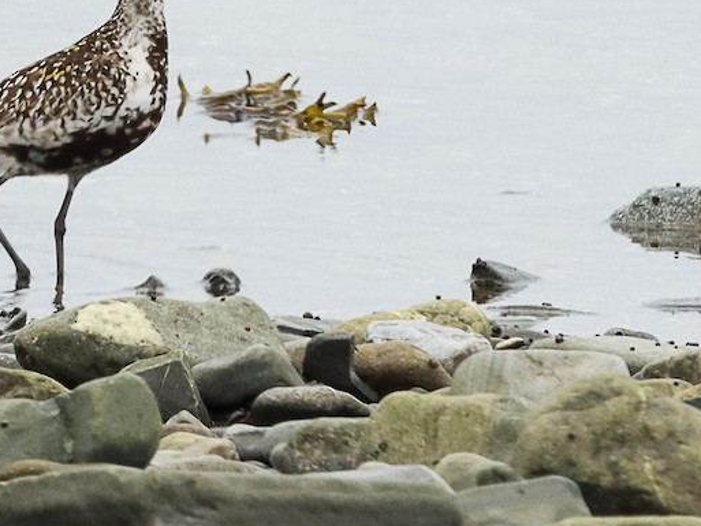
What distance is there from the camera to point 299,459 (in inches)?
510

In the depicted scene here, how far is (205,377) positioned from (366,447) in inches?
76.9

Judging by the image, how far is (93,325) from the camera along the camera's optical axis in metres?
15.2

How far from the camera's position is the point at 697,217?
927 inches

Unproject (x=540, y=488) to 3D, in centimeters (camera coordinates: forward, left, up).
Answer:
(1179, -44, -53)

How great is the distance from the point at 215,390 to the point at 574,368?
110cm

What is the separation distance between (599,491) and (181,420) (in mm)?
2393

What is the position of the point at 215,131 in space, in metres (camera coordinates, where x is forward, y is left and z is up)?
(27.08, 0.73, 0.71)

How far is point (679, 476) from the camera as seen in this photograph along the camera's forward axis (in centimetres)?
1184

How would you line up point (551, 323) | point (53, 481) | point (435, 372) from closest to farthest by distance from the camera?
point (53, 481), point (435, 372), point (551, 323)

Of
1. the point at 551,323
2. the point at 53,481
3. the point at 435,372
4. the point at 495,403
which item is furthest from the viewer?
the point at 551,323

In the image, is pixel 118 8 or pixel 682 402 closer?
pixel 682 402

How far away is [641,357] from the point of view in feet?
54.3

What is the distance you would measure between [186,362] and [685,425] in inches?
131

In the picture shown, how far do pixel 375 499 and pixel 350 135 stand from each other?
16.3 meters

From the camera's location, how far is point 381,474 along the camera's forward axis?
11.5 meters

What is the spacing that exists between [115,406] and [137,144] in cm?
958

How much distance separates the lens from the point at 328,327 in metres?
18.1

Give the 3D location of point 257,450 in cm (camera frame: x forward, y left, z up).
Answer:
(1342, 25, -50)

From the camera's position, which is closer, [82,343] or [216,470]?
[216,470]

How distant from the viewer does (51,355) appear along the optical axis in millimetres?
15182

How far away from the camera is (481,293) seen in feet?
68.9

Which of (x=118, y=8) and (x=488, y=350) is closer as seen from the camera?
(x=488, y=350)
